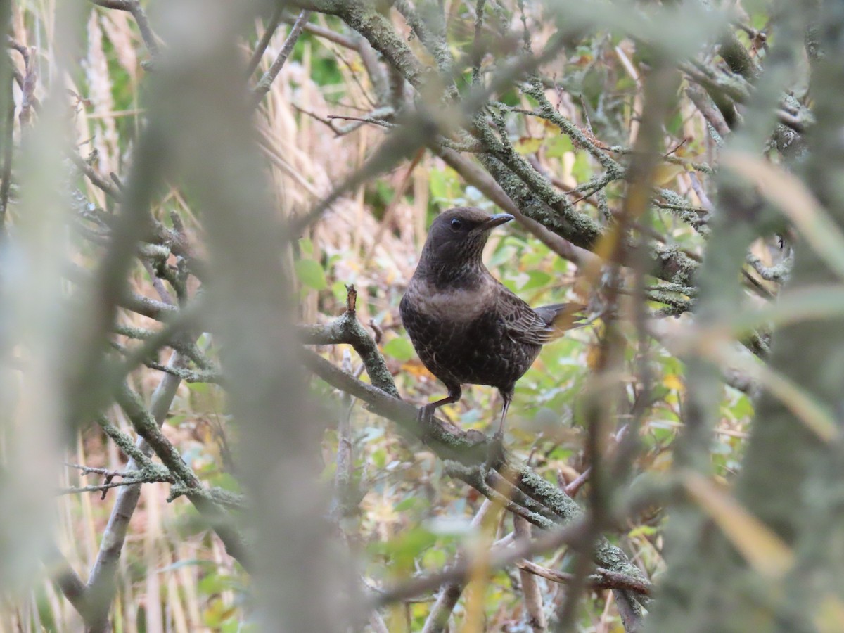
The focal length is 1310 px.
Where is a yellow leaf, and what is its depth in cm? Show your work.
Position in the image: (741, 527)
Edge pixels: (685, 474), (788, 570)
Size in pixels = √((788 - 685)² + (570 - 474)²) = 141 px
Real size ≈ 5.3 cm
Depth = focal length × real size / size in pixels = 1310 × 5.3 / 141 = 49.2 cm
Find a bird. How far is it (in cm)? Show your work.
Position in the image: (473, 313)
Edge pixels: (442, 214), (502, 435)
Size in pixels = √((502 - 442)² + (435 - 214)²) = 229 px
Real size ≈ 18.7 cm
Depth = focal length × real size / size in pixels = 1310 × 18.7 / 229 = 107.0 cm
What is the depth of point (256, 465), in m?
0.476
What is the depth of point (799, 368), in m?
0.517
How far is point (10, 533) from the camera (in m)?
0.478
